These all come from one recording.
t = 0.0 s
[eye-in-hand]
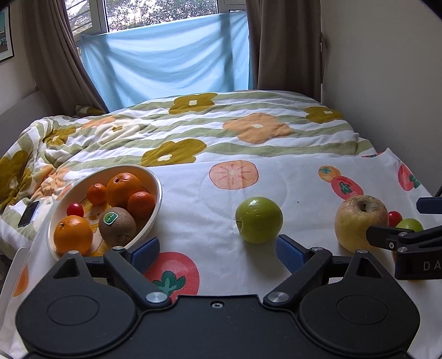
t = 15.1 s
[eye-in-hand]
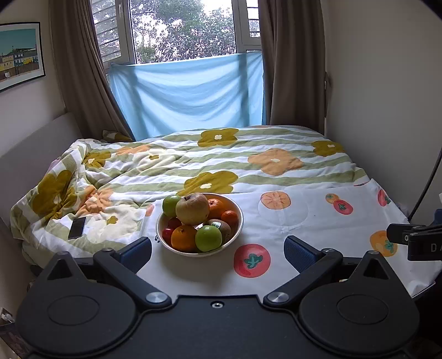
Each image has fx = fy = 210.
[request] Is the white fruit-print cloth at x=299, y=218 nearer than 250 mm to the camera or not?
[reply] Nope
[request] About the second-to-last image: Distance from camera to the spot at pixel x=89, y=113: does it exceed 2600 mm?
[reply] Nope
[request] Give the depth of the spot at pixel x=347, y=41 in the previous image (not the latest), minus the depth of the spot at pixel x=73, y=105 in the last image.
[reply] -592 mm
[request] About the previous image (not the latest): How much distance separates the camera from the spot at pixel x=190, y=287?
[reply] About 205 mm
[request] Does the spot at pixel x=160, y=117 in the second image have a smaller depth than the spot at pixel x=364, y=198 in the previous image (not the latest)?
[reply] Nope
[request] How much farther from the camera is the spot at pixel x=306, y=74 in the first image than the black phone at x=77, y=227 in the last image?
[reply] 441 mm
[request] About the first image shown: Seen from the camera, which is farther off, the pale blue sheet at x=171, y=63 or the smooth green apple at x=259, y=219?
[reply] The pale blue sheet
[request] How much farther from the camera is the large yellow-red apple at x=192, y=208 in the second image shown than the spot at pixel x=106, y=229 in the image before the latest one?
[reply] 187 mm
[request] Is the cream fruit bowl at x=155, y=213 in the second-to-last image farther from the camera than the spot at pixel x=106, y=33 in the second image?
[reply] Nope
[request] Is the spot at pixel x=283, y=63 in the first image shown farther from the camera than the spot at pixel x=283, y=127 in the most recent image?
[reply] Nope
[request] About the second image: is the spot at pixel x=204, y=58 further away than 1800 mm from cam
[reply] Nope
